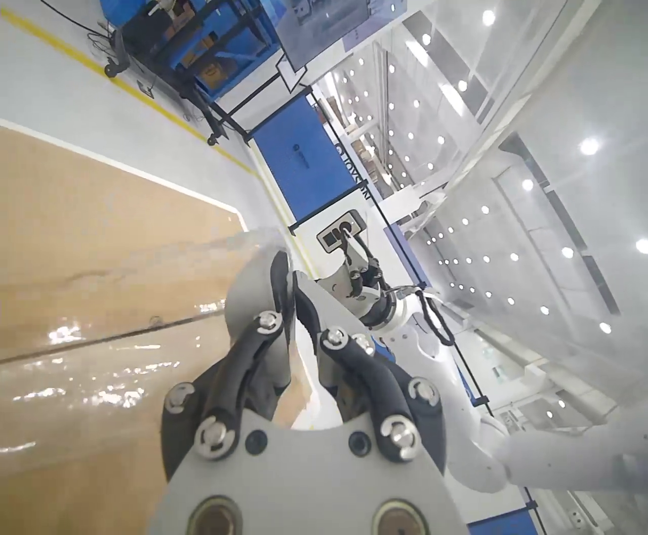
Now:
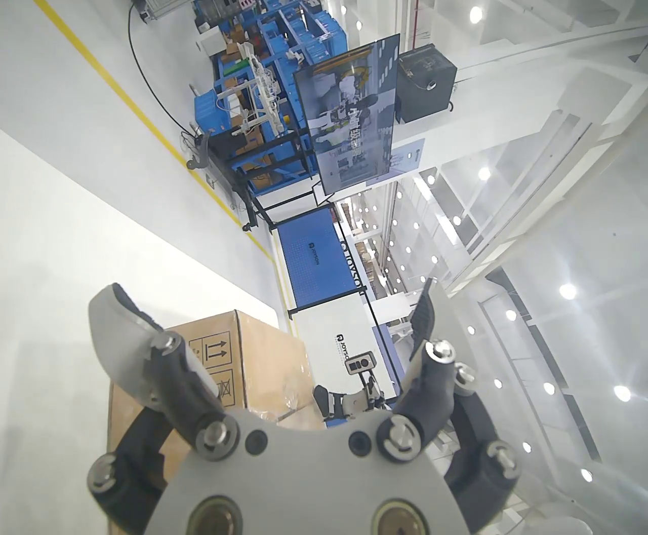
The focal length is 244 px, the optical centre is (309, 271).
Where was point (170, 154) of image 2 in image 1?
[80, 64]
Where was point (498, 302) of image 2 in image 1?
[513, 174]
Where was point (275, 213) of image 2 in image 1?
[244, 118]
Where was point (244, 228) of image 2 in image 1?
[209, 141]
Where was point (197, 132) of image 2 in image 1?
[109, 30]
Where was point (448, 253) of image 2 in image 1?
[456, 128]
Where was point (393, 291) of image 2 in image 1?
[399, 186]
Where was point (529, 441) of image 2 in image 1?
[547, 304]
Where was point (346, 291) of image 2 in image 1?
[345, 190]
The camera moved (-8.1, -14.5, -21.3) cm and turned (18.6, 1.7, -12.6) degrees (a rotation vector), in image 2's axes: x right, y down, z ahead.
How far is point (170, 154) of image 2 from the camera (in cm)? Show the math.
Same point in image 1: (80, 64)
Lens distortion: too large to triangulate
Estimated depth ≈ 175.2 cm
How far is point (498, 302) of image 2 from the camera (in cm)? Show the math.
Same point in image 1: (513, 174)
Lens distortion: too large to triangulate
Estimated depth ≈ 501.7 cm
